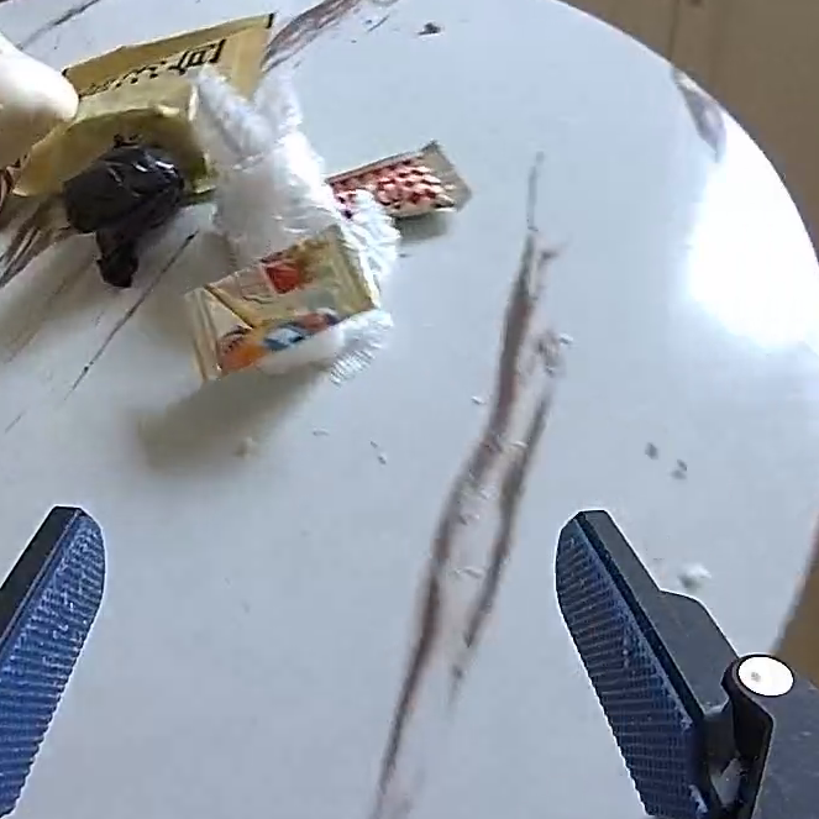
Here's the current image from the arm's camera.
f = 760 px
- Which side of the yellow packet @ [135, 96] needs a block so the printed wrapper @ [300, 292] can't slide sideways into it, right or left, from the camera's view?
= right
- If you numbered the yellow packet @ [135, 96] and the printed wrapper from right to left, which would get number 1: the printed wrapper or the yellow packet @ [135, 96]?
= the printed wrapper
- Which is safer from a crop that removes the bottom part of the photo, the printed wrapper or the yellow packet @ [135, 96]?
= the yellow packet
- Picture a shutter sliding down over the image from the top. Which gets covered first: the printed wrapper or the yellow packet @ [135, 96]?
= the yellow packet
